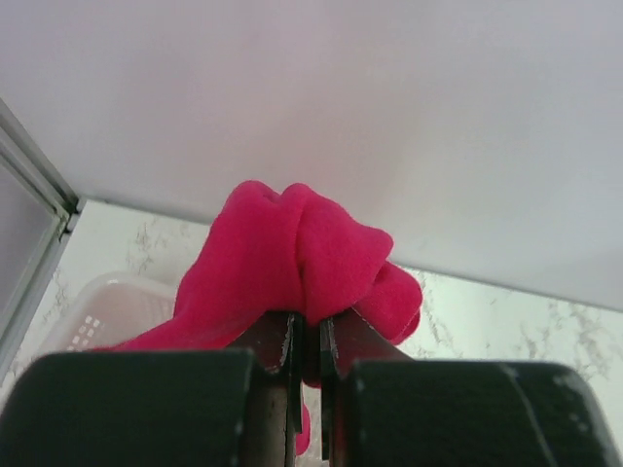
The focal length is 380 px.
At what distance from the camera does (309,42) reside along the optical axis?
0.26m

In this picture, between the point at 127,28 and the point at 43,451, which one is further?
the point at 127,28

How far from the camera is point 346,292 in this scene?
0.346 feet

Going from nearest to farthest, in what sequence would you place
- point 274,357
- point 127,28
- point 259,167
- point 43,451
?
point 43,451
point 274,357
point 127,28
point 259,167

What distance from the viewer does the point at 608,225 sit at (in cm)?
39.5

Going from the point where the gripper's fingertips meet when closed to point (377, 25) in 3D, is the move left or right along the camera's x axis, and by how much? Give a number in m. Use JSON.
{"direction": "right", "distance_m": 0.039}

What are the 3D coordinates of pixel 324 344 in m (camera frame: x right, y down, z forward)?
(0.002, 0.023, 0.081)

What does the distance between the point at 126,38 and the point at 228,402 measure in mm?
317

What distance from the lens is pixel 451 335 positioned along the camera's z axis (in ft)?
1.75

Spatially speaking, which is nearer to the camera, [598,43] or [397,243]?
[598,43]

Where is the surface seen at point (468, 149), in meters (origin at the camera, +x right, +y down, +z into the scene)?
(0.130, -0.073, 0.325)

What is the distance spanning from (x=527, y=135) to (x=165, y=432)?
0.34 metres

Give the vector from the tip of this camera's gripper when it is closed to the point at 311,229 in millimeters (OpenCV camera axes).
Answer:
(0, -20, -34)

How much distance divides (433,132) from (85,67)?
0.29m

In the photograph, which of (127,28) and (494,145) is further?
(494,145)

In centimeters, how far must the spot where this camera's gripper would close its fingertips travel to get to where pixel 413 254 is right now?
40.2

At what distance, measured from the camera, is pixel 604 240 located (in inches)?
16.68

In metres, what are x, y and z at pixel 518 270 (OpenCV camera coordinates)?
(0.279, 0.050, 0.526)

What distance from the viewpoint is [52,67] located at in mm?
312

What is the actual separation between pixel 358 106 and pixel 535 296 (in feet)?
1.50

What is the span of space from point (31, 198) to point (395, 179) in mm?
437

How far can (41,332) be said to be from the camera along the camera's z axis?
441 millimetres

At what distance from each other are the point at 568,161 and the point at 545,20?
142mm

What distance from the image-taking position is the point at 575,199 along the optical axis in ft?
1.20

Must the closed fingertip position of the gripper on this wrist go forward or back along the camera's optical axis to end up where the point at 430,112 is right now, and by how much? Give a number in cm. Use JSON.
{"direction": "forward", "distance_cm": 14.6}

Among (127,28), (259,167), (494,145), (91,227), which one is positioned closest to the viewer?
(127,28)

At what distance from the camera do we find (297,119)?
324 millimetres
